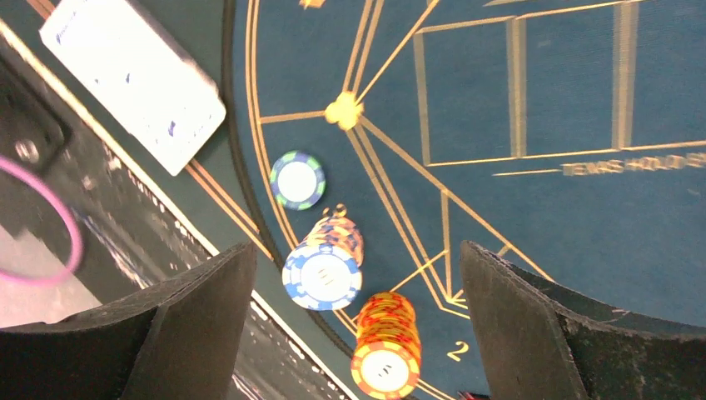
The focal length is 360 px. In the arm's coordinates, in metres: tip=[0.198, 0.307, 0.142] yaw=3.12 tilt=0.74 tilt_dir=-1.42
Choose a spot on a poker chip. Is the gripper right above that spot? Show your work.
Poker chip: at (297, 179)
Where the gripper would land: (381, 226)
Gap right in the picture ≈ -0.059 m
Gap up in the picture ≈ 0.035 m
Picture right, in the arm's axes = (cos(yaw), sin(yaw)) = (cos(3.12), sin(3.12)) = (-1.000, 0.022)
Picture up, in the arm's axes = (-sin(yaw), cos(yaw)) = (-0.022, -1.000)
Move = gap right × picture right + gap up × picture up = -0.059 × (-1.000, 0.022) + 0.035 × (-0.022, -1.000) = (0.058, -0.036) m
Goal = tip + move = (0.198, 0.307) + (0.058, -0.036) = (0.256, 0.271) m
Length of the move = √(0.058² + (-0.036)²) = 0.068 m
Lined up (within 0.02 m)? 0.068 ≥ 0.02, so no
